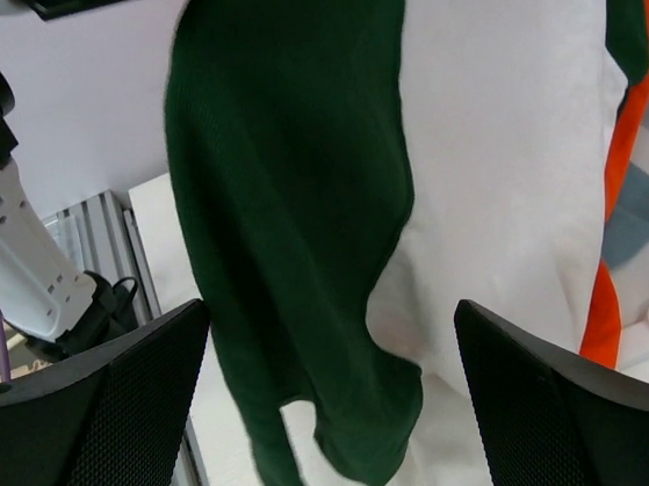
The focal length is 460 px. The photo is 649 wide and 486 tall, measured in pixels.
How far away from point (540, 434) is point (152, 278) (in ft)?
1.95

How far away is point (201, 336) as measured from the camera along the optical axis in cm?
14.5

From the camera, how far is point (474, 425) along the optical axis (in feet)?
1.29

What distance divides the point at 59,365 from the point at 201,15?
3.32 inches

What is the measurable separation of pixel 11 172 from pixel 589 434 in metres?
0.33

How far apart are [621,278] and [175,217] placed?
58.5 cm

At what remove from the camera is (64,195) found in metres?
0.71

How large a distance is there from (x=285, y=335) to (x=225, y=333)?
0.82 inches

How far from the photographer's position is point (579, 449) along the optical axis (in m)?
0.07

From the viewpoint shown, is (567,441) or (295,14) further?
(295,14)

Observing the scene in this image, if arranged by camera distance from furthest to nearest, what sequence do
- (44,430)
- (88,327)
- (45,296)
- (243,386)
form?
(88,327) → (45,296) → (243,386) → (44,430)

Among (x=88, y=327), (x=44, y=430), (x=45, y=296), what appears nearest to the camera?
(x=44, y=430)

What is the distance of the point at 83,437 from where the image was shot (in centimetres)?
7.9

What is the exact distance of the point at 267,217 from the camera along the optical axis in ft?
0.43

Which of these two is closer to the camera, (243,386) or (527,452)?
(527,452)

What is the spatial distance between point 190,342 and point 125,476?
45mm

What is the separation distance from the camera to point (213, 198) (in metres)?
0.12

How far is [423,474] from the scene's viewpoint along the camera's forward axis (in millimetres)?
379

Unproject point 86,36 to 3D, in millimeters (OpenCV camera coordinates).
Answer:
(-299, -259, 578)

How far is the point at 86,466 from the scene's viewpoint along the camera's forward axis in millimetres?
80

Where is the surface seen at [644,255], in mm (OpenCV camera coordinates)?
(364, 14, 500)

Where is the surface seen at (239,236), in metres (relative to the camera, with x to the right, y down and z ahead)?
(-0.024, -0.002, 0.132)

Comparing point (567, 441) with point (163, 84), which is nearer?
point (567, 441)
